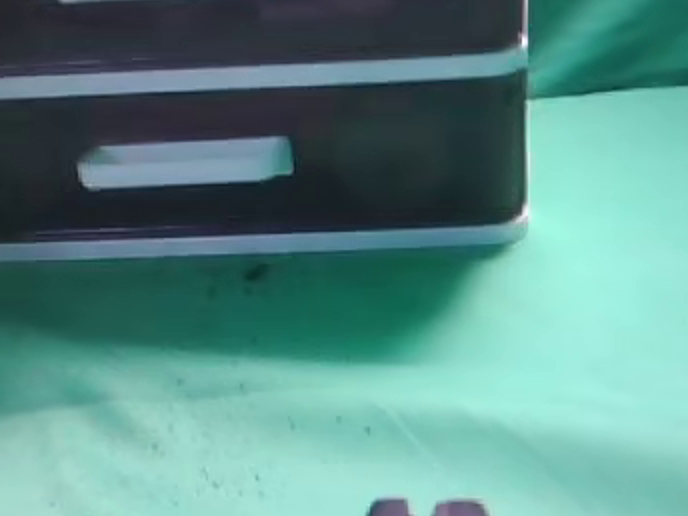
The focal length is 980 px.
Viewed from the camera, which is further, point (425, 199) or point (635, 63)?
point (635, 63)

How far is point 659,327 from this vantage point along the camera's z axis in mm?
404

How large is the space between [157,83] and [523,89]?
0.17 m

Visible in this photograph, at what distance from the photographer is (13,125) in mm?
509

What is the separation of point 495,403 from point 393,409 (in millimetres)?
39

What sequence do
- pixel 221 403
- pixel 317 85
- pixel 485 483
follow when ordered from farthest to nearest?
pixel 317 85 > pixel 221 403 > pixel 485 483

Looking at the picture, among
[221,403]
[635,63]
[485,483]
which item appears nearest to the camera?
[485,483]

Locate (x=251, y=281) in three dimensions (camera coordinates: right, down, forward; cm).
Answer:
(-4.5, 1.1, 48.0)

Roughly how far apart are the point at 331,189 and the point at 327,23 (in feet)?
0.27

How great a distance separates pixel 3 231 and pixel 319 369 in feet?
0.74

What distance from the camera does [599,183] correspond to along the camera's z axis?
525 millimetres

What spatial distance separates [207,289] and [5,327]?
0.303 ft

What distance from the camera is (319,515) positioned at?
0.33 metres

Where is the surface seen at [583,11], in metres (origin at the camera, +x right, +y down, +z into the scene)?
(0.156, -0.161, 0.635)

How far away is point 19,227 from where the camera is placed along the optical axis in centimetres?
53.6

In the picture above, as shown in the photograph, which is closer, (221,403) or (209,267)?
(221,403)

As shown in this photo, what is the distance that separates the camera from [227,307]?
1.513 feet

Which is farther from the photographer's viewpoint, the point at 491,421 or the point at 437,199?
the point at 437,199

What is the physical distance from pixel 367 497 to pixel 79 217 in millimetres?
264

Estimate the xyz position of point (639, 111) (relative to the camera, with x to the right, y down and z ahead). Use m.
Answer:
(0.184, -0.092, 0.602)

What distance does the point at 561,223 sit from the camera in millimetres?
493

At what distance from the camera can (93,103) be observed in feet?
1.62

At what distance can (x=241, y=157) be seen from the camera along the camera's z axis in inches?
18.54
